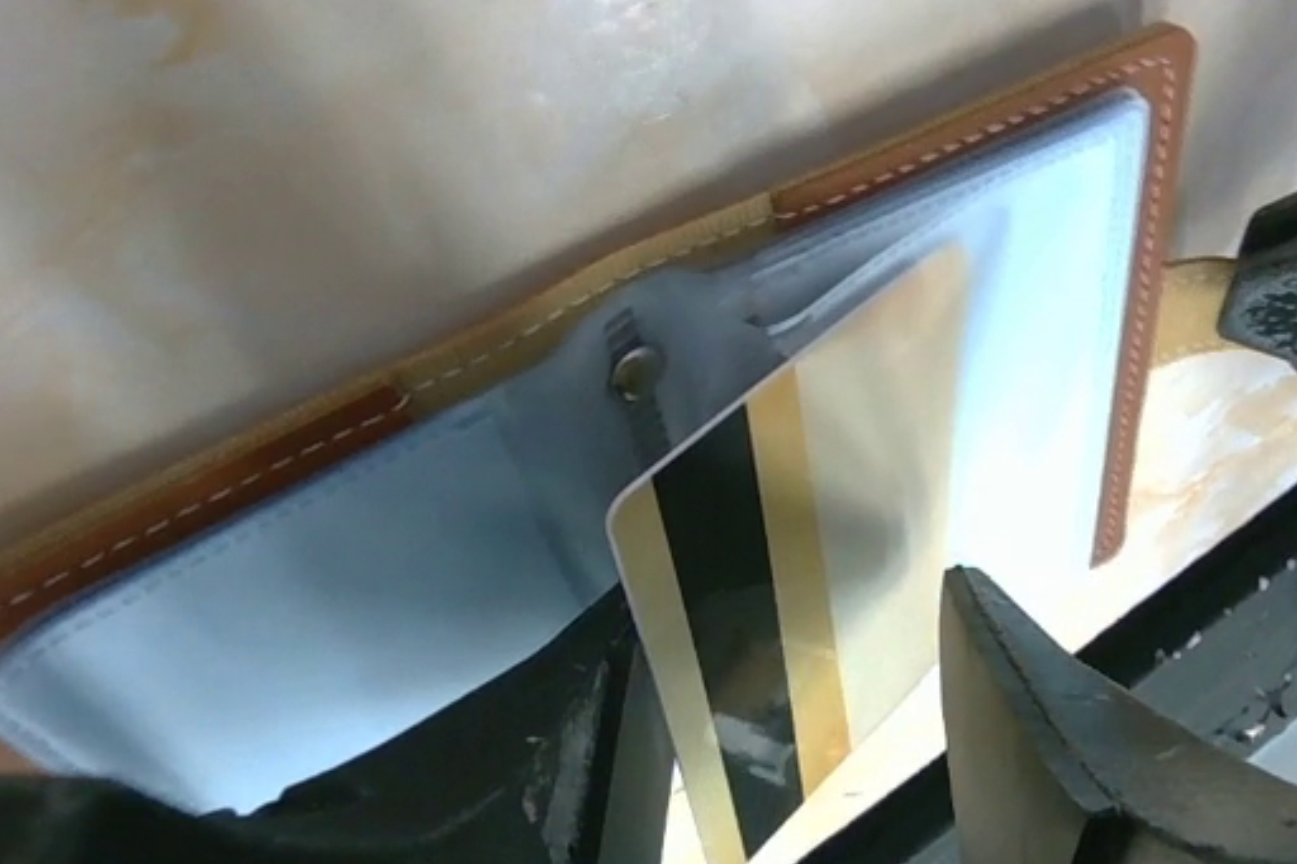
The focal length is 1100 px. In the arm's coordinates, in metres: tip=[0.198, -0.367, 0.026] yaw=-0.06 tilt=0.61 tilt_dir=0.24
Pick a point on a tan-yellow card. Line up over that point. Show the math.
Tan-yellow card: at (809, 568)
Spot straight below the gripper: (803, 595)
Error right in the image ≈ -0.004 m
Error up in the image ≈ 0.013 m
Image right, in the arm's axes = (cos(yaw), sin(yaw)) = (cos(-0.06), sin(-0.06)) = (0.998, -0.060)
Image up, in the arm's axes = (-sin(yaw), cos(yaw)) = (0.060, 0.998)
Move = error right × image right + error up × image up = -0.004 × (0.998, -0.060) + 0.013 × (0.060, 0.998) = (-0.003, 0.013) m
Target = tip + move = (0.198, -0.367) + (-0.003, 0.013) = (0.195, -0.354) m
Distance to move = √((-0.003)² + 0.013²) = 0.013 m
Lined up to begin with (within 0.02 m)? 0.013 < 0.02, so yes
